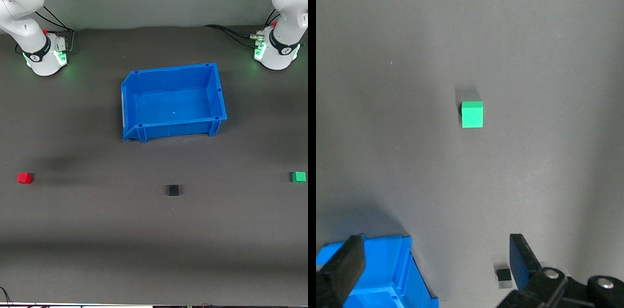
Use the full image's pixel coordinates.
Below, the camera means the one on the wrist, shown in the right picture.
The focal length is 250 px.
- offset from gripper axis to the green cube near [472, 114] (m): right 0.042, up 0.110
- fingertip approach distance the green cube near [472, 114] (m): 0.258
